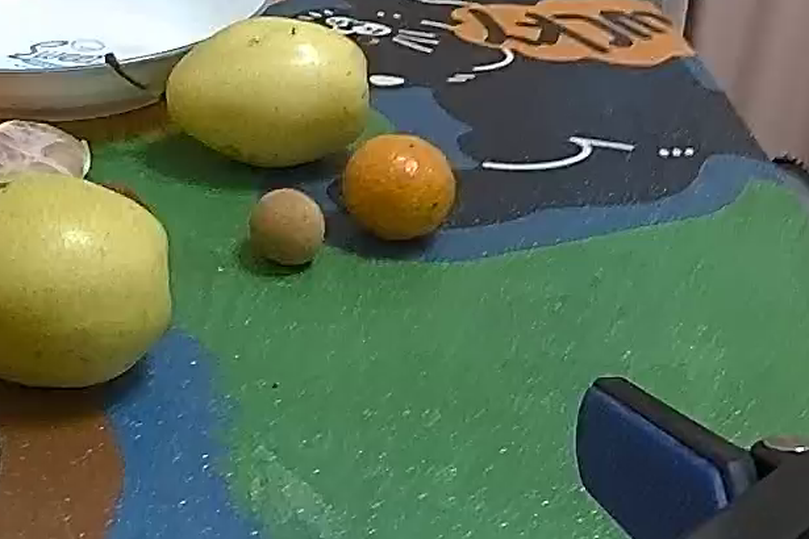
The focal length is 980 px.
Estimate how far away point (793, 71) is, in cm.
176.4
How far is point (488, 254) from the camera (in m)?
0.348
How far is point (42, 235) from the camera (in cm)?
25.5
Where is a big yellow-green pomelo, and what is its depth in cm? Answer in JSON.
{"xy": [44, 278], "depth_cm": 25.0}
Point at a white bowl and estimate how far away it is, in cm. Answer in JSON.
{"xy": [7, 29], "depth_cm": 52.0}
